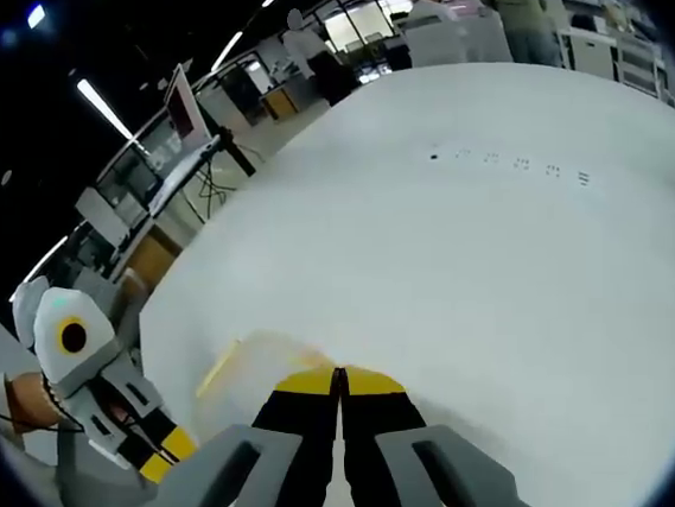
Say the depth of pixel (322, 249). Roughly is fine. 31 cm
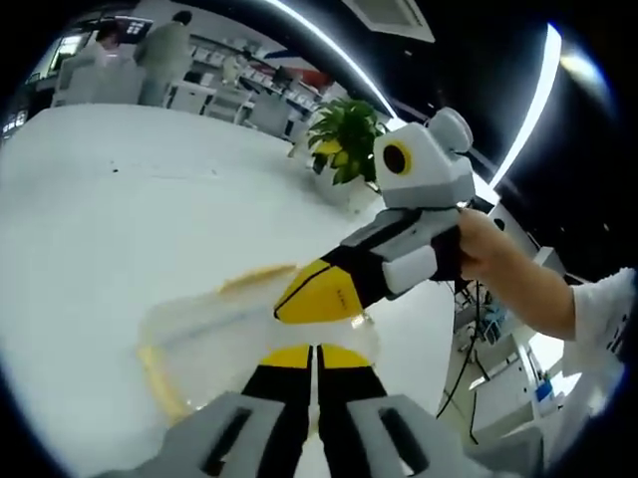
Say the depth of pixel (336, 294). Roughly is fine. 11 cm
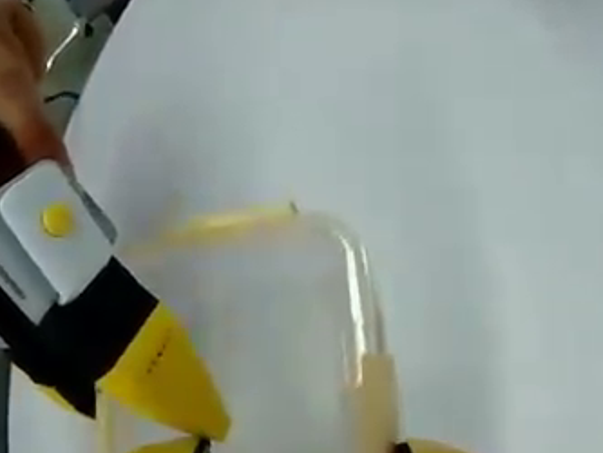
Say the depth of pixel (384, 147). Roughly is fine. 24 cm
